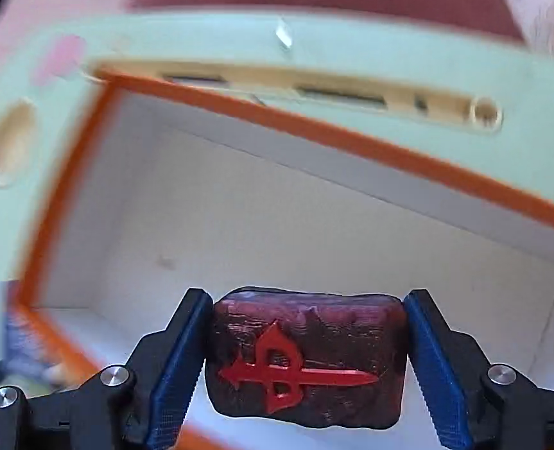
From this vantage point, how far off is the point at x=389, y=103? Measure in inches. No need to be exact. Roughly 8 in.
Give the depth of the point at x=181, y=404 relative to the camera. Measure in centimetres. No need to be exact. Roughly 9 cm.
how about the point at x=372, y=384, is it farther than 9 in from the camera No.
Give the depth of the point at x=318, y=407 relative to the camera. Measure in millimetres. Roughly 102 mm.
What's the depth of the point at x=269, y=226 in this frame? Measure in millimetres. Roughly 208 mm.
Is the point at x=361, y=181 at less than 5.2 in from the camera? No.
